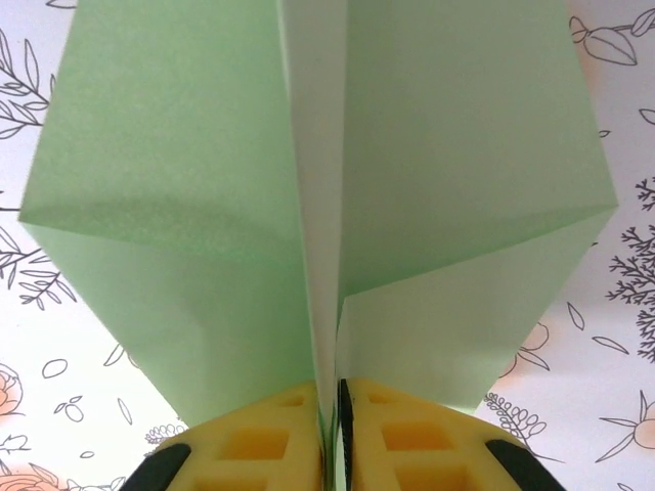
Measured from the camera, the farther of pixel x=625, y=349 and pixel x=265, y=63 is pixel x=625, y=349.
The camera is separated from pixel x=578, y=107 by eight centimetres.
A string stretched from the pale-green pointed paper plane near x=195, y=194 to pixel x=265, y=63 would measure three centimetres.
